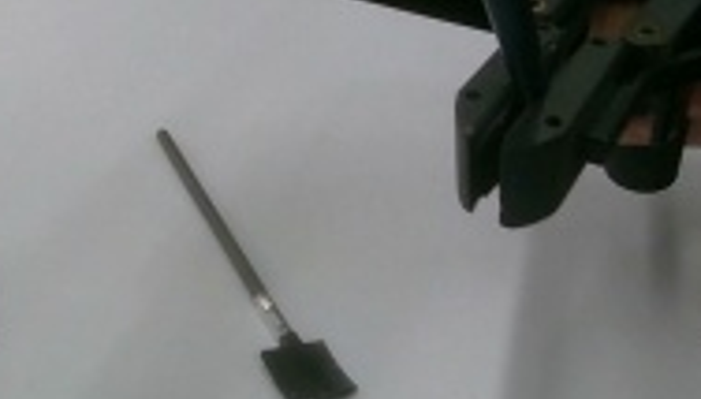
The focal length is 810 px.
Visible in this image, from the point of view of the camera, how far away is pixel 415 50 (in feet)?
1.57

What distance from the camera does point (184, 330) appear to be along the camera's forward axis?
277 mm

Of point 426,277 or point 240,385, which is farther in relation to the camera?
point 426,277

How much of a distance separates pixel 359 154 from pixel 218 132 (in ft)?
0.22

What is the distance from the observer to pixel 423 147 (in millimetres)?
396

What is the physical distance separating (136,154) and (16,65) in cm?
10.0

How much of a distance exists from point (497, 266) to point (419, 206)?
44 millimetres

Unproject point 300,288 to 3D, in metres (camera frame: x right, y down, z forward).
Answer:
(-0.020, 0.033, 0.305)

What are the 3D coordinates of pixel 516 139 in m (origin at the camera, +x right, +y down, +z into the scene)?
(0.031, -0.012, 0.159)

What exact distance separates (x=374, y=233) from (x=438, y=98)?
12.5 cm

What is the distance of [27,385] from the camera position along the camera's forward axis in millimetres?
247

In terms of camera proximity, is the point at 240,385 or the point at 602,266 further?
the point at 602,266

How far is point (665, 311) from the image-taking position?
33.1 cm

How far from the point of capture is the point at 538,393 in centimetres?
28.5

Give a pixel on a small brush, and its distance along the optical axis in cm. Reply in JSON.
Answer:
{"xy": [229, 247], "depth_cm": 31.1}

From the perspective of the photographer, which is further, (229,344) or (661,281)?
(661,281)

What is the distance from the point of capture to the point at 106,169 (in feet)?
1.12

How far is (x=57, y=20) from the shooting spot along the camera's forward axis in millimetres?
443
